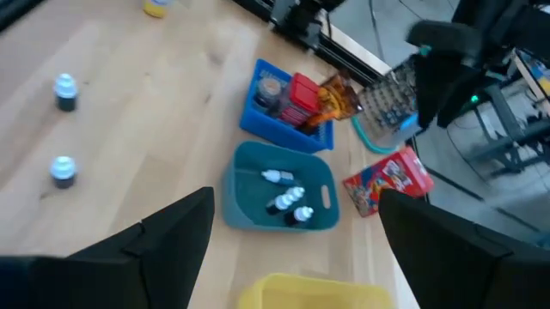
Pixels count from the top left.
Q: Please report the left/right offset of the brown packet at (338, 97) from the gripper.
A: 9.1 cm to the right
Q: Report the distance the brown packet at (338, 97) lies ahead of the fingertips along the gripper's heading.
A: 34.9 cm
